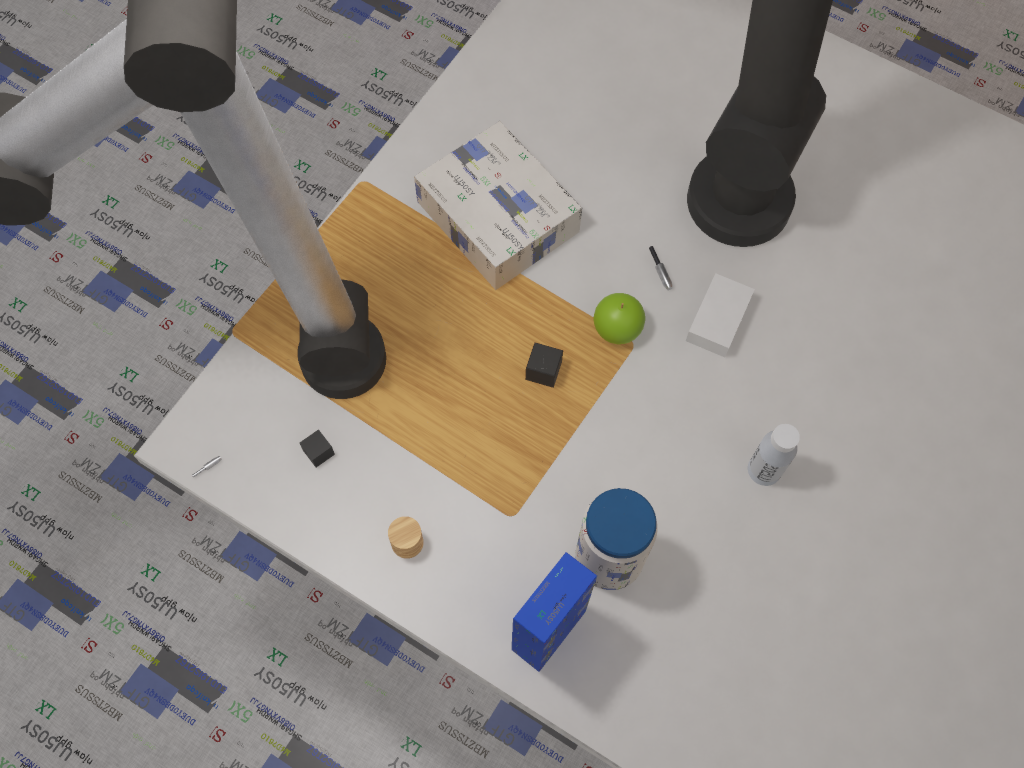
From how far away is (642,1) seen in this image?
1694mm

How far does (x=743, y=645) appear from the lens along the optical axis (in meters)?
1.323

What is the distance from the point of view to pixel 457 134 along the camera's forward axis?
159.8 centimetres

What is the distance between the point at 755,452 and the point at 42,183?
829 mm

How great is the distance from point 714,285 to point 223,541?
49.29 inches

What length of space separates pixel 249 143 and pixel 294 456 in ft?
1.706

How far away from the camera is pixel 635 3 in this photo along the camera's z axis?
1.693 metres

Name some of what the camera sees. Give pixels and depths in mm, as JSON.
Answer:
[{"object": "plug", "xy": [661, 270], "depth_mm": 1502}, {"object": "cylinder", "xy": [405, 537], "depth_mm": 1323}]

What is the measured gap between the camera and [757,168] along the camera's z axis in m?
1.379

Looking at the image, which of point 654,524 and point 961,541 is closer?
point 654,524

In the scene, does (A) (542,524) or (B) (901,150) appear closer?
(A) (542,524)

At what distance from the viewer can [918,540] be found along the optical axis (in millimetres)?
1374

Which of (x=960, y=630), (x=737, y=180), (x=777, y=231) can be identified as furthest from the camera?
(x=777, y=231)

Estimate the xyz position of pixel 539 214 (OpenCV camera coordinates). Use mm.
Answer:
(35, -218, 1475)

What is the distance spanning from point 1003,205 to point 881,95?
231mm

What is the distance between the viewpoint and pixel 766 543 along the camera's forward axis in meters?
1.371

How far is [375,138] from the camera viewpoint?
2681 millimetres

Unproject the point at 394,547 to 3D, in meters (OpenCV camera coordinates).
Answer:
(-0.136, 0.189, 1.329)
